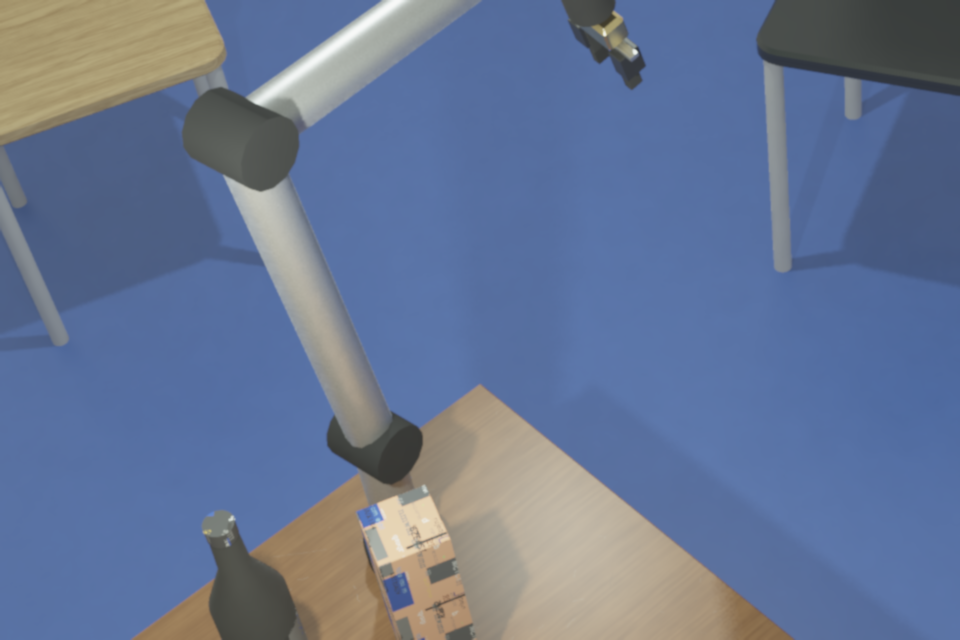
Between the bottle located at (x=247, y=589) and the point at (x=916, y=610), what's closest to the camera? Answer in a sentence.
In the depth comparison of the bottle located at (x=247, y=589) and the point at (x=916, y=610), the closer one is the bottle located at (x=247, y=589).
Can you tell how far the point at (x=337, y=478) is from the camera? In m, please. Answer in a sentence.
In this image, the depth of the point at (x=337, y=478) is roughly 2.91 meters.
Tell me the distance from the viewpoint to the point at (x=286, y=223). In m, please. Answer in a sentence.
The point at (x=286, y=223) appears at a camera distance of 1.61 meters.
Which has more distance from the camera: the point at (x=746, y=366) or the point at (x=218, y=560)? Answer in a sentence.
From the camera's viewpoint, the farther of the point at (x=218, y=560) and the point at (x=746, y=366) is the point at (x=746, y=366).
